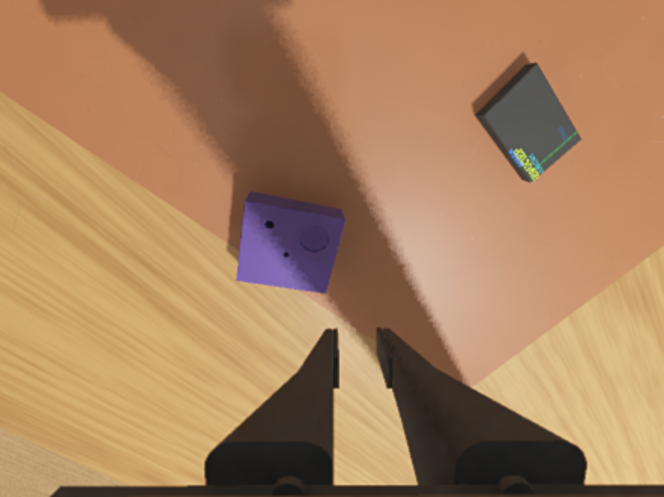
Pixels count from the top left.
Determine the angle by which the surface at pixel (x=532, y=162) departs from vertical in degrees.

90°.

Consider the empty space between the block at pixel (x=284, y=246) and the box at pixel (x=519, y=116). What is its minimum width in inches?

4.1 inches.

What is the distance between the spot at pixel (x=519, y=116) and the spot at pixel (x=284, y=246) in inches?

6.6 inches.

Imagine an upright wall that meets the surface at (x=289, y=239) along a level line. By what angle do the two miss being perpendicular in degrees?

0°.

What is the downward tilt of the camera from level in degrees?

65°.

